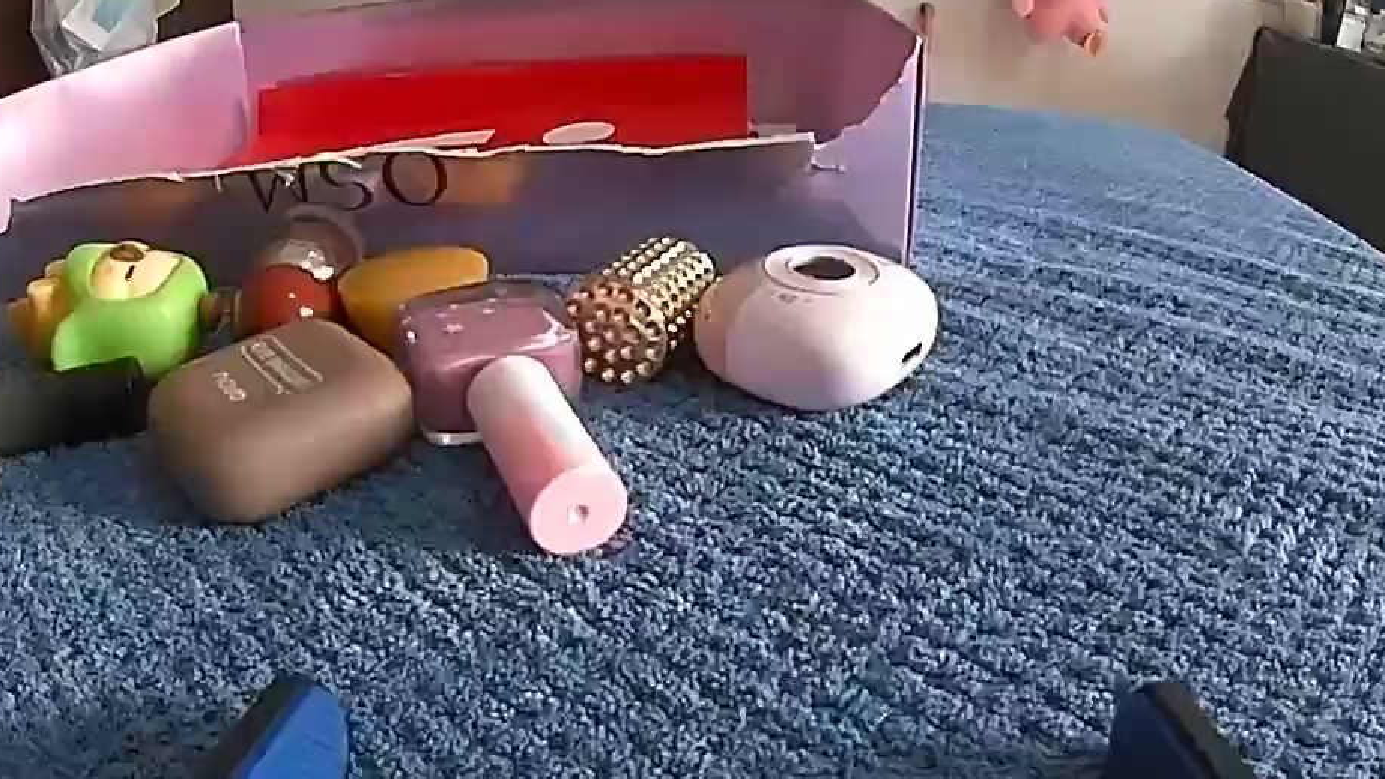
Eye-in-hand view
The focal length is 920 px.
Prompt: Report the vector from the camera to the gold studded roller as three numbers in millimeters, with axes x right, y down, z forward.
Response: (-19, -24, 188)

